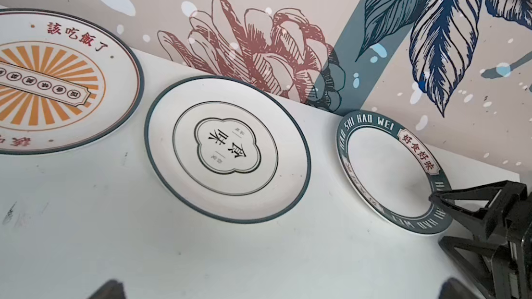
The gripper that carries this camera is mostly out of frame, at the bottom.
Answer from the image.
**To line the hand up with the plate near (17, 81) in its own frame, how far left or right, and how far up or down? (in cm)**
Left by 24.0 centimetres, then down by 2.5 centimetres

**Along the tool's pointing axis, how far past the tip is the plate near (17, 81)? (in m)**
0.221 metres

